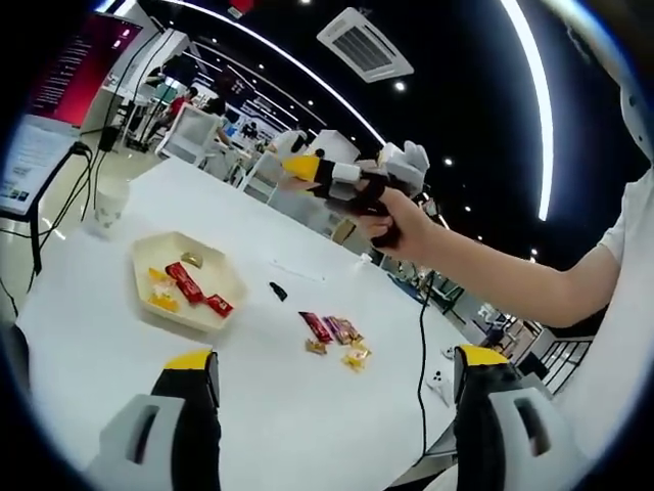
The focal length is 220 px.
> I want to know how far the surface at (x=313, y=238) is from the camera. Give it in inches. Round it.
44 inches.
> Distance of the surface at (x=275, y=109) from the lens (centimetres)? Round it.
513 centimetres.
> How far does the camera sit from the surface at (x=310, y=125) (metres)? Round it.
5.46 metres.
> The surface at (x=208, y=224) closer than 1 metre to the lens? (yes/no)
Yes.
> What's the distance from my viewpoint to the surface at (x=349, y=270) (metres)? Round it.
1.07 metres.
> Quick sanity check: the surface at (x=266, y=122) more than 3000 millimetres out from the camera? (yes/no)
Yes.
